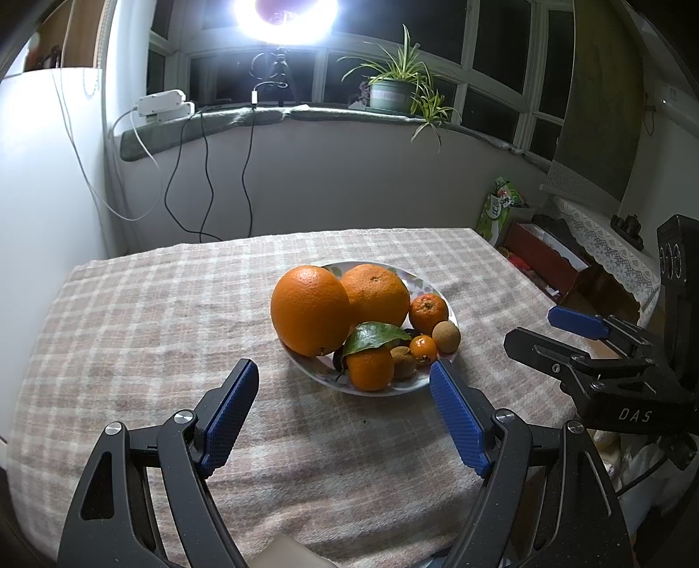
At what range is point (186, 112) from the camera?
0.460 meters

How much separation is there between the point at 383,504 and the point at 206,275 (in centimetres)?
32.7

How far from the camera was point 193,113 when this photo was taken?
1.513 ft

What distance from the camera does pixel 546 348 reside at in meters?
0.112

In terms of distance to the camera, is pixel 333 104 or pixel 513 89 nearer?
pixel 333 104

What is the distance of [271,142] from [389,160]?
322 mm

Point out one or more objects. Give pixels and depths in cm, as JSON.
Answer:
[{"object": "big orange", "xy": [309, 305], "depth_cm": 18.8}]

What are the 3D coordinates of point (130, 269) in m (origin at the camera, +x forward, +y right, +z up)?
(0.315, -0.328, 0.033)

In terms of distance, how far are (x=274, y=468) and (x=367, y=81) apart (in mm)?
1493

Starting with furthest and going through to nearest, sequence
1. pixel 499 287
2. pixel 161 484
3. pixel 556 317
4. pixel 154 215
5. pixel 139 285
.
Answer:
pixel 154 215 > pixel 499 287 > pixel 139 285 > pixel 556 317 > pixel 161 484

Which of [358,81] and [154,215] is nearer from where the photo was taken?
[154,215]

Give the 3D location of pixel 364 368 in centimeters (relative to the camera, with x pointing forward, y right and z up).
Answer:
(18.0, 1.4, -5.3)

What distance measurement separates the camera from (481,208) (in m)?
0.889

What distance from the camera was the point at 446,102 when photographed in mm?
1290

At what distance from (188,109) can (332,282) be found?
0.624 metres

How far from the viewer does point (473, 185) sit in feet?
2.658

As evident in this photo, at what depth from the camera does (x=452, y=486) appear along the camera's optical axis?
0.509ft

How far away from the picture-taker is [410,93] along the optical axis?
590 millimetres
